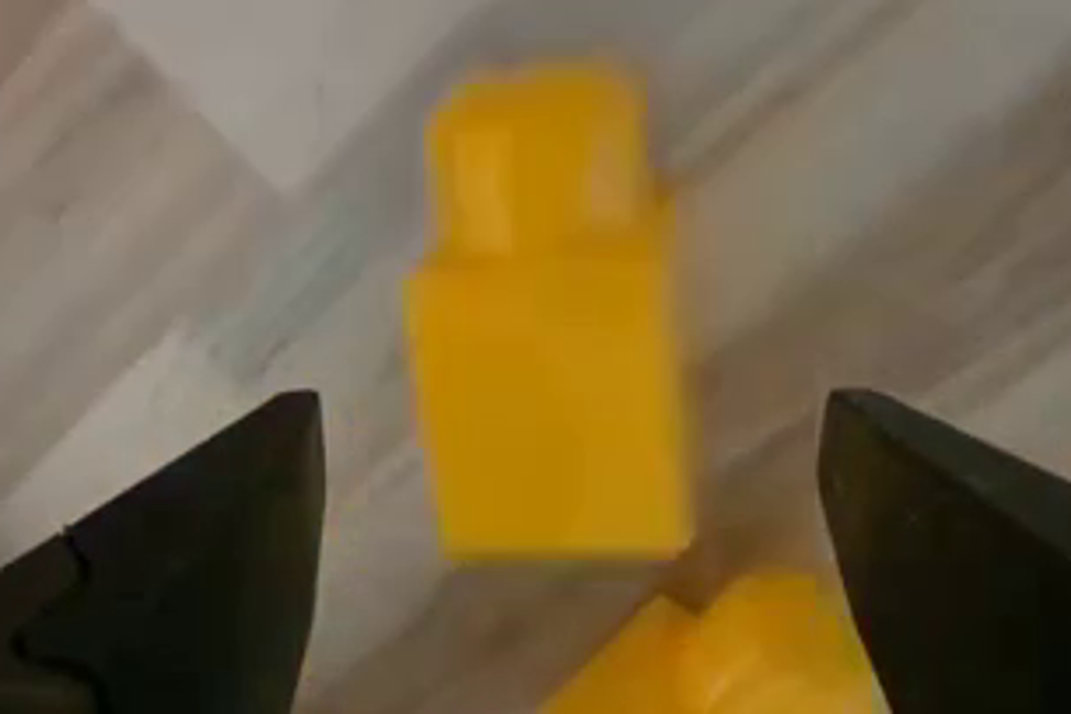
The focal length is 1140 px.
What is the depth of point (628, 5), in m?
0.15
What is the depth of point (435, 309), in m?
0.14
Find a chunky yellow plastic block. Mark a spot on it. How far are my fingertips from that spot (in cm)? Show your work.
Where the fingertips would meet: pixel (591, 447), depth ~ 11.0 cm
Chunky yellow plastic block: pixel (544, 358), depth ~ 13.5 cm
Forward = object depth - fingertip depth = 13.5 - 11.0 = 2.5 cm
Right of the fingertips ~ -0.3 cm
Down from the fingertips ~ -0.6 cm
Straight-line distance = sqrt(forward**2 + right**2 + down**2) = sqrt(2.5**2 + (-0.3)**2 + (-0.6)**2) = 2.6 cm
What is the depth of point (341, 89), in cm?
16.5
